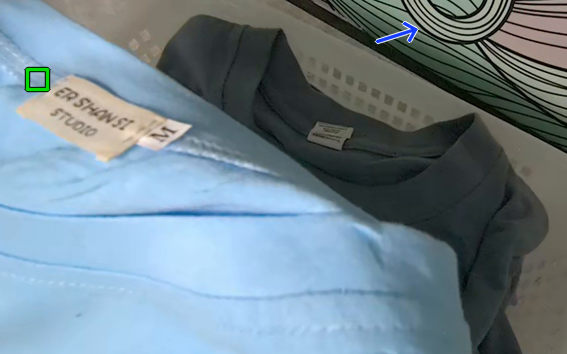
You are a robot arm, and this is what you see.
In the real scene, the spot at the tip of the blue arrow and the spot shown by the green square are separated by 36cm, point to point.
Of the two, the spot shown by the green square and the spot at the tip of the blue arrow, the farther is the spot at the tip of the blue arrow.
